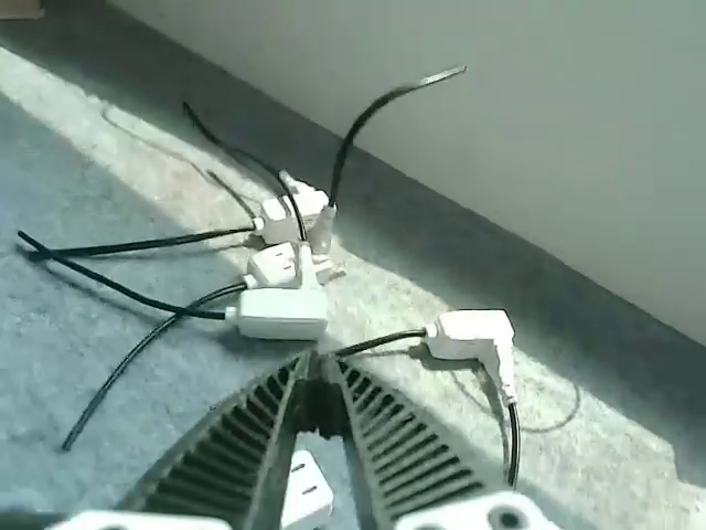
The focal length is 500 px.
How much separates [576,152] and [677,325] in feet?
0.56

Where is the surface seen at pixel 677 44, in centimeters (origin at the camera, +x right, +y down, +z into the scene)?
(19.1, -13.6, 30.5)

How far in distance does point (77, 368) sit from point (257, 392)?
212mm

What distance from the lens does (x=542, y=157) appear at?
0.39 metres

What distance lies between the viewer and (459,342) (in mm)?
320

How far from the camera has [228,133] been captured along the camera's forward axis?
431 millimetres

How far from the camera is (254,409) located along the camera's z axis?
98 mm

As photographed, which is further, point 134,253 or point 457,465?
point 134,253

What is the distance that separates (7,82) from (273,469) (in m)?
0.46

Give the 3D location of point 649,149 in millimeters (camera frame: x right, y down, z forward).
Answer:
(196, -80, 346)

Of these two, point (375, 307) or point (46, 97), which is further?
point (46, 97)

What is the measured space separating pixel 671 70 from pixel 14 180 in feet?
1.44

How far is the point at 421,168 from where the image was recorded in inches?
17.80

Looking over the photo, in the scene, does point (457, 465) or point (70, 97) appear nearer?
point (457, 465)

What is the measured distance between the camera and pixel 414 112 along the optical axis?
0.43 metres

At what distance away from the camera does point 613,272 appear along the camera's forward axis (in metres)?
0.41

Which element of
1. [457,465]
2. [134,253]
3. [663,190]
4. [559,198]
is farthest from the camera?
[559,198]

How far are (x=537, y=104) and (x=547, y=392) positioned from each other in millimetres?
207

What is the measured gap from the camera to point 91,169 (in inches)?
14.35

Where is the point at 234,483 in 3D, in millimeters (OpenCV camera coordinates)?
(-22, 35, 81)

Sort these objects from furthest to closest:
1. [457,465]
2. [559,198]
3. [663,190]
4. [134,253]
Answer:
[559,198], [663,190], [134,253], [457,465]

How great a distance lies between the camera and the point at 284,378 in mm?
110

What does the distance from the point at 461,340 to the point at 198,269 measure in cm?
17.8
